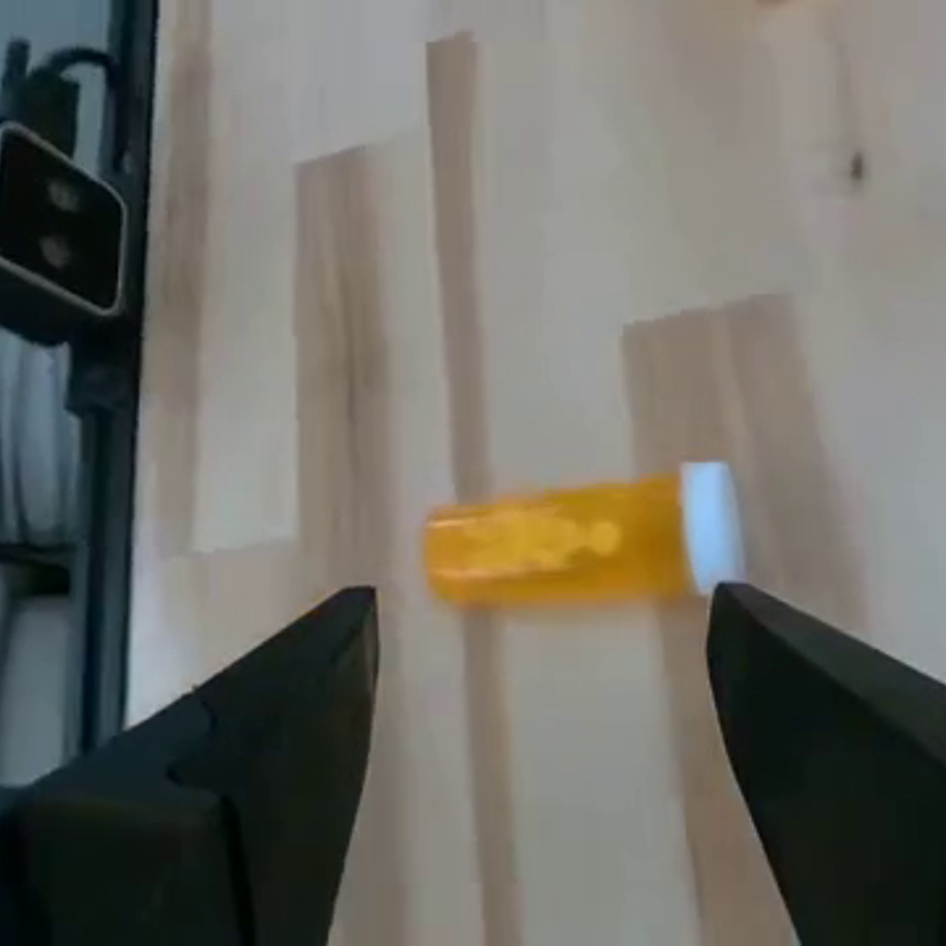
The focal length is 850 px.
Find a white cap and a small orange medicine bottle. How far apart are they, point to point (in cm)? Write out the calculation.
White cap: at (708, 476), depth: about 16.8 cm
Small orange medicine bottle: at (616, 540), depth: about 17.4 cm
Offset across the image: about 2.2 cm
Depth offset = 17.4 - 16.8 = 0.6 cm
Distance = sqrt(offset across the image^2 + depth offset^2) = sqrt(2.2^2 + 0.6^2) = 2.3 cm
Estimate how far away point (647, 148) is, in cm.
20.7
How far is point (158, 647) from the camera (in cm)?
22.8
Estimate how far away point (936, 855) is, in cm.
6.2
